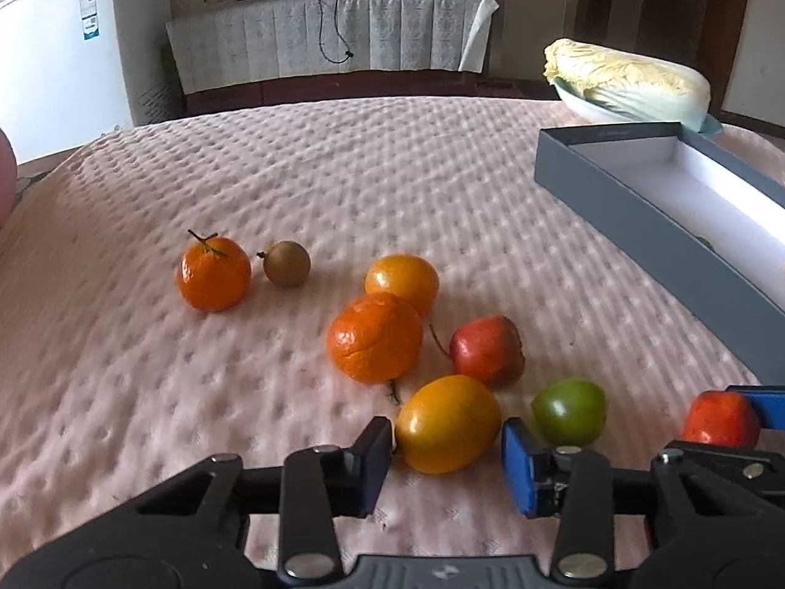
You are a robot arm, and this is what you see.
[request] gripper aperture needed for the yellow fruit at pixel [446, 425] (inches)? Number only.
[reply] 1.4
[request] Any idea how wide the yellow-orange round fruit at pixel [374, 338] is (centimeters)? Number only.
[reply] 3.9
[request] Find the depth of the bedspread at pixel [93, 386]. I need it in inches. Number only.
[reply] 6.8
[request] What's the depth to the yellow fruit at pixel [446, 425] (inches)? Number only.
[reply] 5.6
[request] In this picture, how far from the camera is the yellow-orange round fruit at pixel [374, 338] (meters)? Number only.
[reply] 0.176
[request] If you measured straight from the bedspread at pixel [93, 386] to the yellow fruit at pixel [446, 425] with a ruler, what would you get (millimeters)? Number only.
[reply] 174
